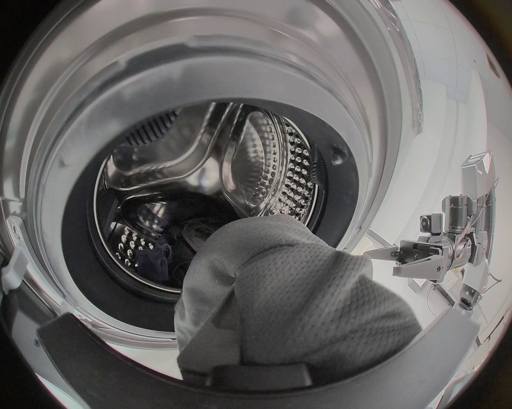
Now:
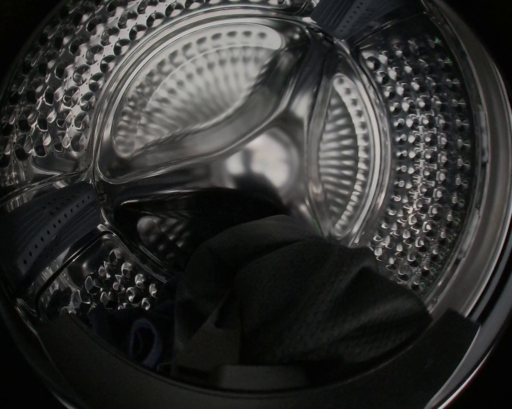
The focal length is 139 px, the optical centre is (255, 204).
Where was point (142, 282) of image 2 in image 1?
[144, 243]
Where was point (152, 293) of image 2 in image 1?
[150, 247]
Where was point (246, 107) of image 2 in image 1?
[194, 153]
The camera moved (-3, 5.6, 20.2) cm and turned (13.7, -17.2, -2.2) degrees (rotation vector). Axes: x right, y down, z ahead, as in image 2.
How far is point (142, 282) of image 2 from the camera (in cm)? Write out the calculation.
In image 1: (144, 243)
Lens distortion: too large to triangulate
Depth ≈ 17.2 cm
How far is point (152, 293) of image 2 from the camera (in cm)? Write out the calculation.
In image 1: (150, 247)
Lens distortion: too large to triangulate
Depth ≈ 17.2 cm
